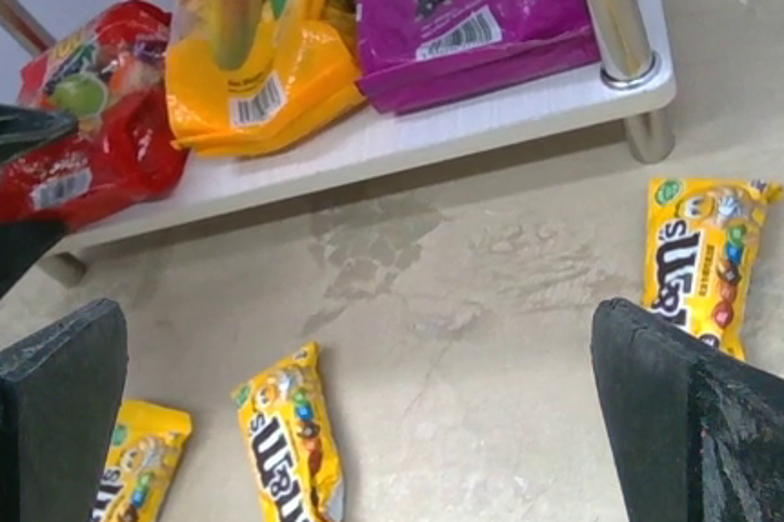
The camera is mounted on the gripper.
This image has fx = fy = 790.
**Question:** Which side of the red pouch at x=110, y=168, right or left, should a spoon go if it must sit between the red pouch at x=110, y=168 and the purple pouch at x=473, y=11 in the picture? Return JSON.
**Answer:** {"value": "right"}

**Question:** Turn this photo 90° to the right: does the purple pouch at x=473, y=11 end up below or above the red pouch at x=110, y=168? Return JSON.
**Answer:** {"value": "below"}

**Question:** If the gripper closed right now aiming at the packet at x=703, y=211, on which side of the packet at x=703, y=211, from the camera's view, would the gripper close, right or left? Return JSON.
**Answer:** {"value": "left"}

